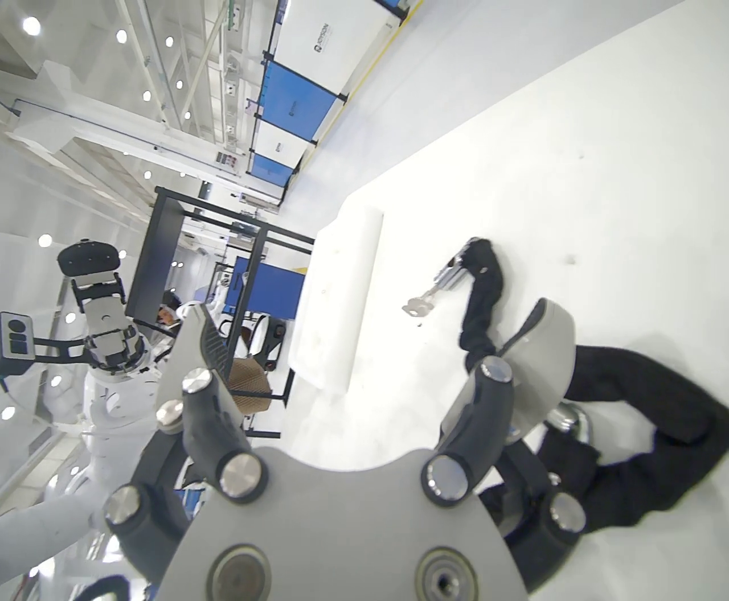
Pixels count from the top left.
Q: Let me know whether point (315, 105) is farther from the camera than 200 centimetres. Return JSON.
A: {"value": true}
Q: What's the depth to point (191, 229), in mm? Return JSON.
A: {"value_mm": 4758}
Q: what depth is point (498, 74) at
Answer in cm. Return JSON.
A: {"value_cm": 115.0}
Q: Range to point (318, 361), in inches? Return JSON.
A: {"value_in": 17.5}
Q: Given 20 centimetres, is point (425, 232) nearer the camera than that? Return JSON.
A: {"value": false}
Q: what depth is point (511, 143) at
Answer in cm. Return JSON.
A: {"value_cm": 24.7}
